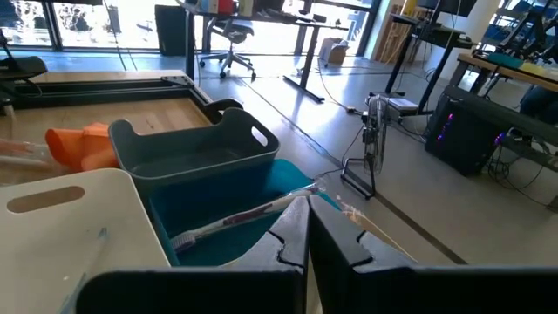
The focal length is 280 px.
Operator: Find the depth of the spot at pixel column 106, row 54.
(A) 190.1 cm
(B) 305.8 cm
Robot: (B) 305.8 cm
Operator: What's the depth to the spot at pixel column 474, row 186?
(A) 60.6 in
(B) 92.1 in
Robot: (B) 92.1 in
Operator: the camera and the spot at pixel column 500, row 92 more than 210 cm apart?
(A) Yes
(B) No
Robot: (A) Yes
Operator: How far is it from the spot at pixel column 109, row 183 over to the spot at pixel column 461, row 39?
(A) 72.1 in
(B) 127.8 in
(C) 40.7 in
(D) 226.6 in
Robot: (B) 127.8 in
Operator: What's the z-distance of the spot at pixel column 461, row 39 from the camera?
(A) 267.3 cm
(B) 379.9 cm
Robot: (A) 267.3 cm
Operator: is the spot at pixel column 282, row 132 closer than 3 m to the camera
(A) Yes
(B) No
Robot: (A) Yes
